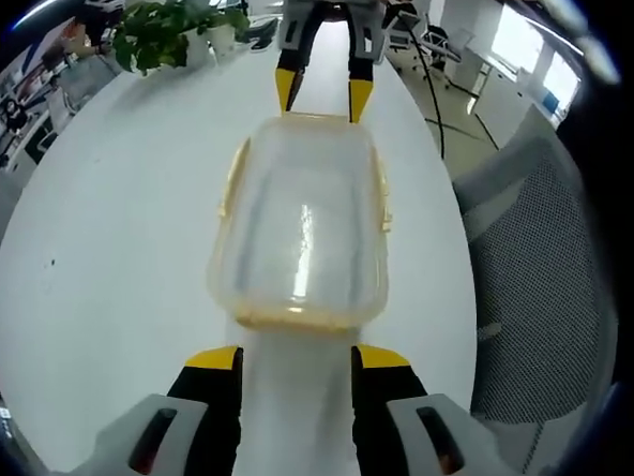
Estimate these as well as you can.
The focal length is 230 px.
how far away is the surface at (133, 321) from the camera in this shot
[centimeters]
The surface at (133, 321) sits 16.4 centimeters from the camera.
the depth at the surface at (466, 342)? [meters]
The surface at (466, 342) lies at roughly 0.180 meters from the camera.
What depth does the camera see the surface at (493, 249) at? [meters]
The surface at (493, 249) has a depth from the camera of 0.223 meters.
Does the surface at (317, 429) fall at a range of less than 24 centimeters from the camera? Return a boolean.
True
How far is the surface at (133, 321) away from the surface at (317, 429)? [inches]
Straight-line distance, the surface at (133, 321) to the surface at (317, 429): 8.1 inches.
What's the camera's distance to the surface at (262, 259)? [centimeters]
The distance between the lens and the surface at (262, 259) is 18.8 centimeters.
